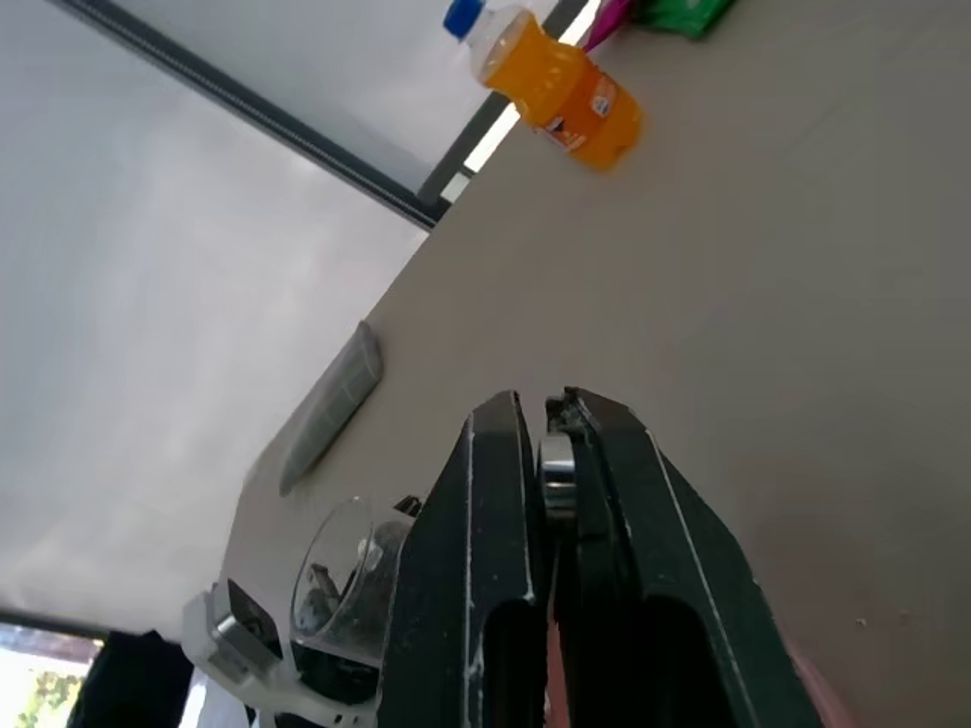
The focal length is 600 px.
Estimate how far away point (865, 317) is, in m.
0.243
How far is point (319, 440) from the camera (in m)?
0.744
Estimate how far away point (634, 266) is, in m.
0.391
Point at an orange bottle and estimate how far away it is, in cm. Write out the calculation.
Position in the image: (565, 97)
Opposite edges: (516, 104), (567, 46)
Size in pixels = sqrt((567 - 516)^2 + (104 - 46)^2) = 77 px
Real size: about 5.2 cm
Depth = focal length * real size / size in pixels = 600 * 5.2 / 77 = 40.5 cm
